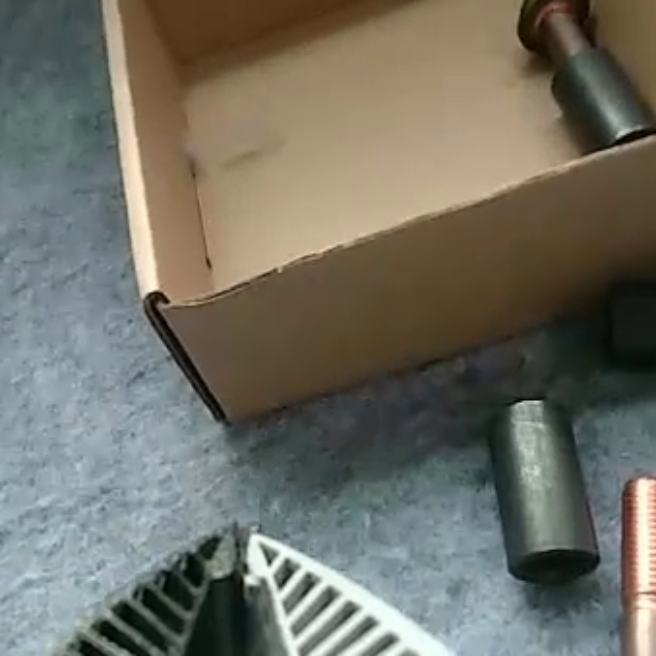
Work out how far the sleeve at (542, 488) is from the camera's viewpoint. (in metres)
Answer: Close to 0.17 metres.
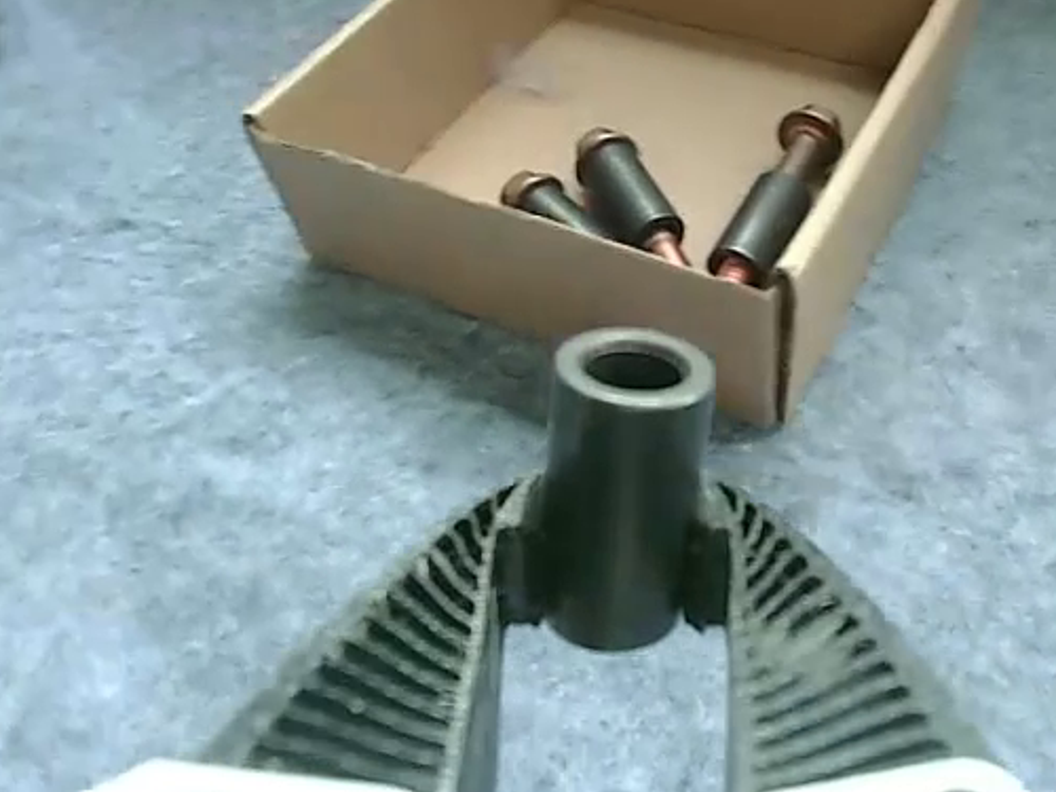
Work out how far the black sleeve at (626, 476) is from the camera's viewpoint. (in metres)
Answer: Close to 0.10 metres.
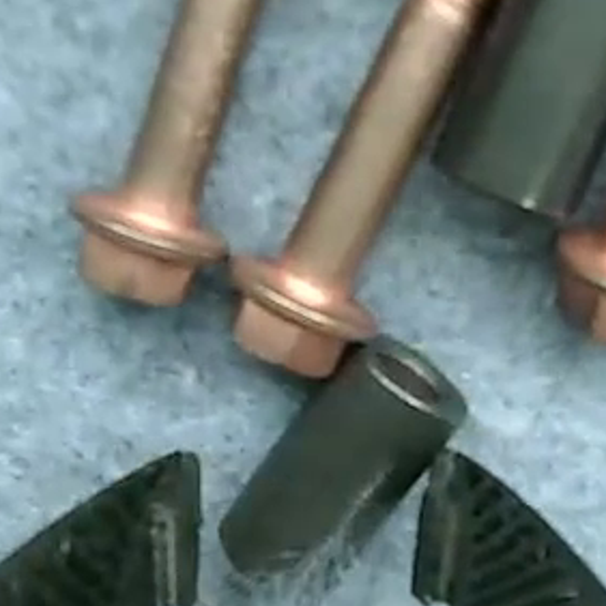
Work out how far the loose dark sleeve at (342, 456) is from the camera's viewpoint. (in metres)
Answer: Close to 0.11 metres.
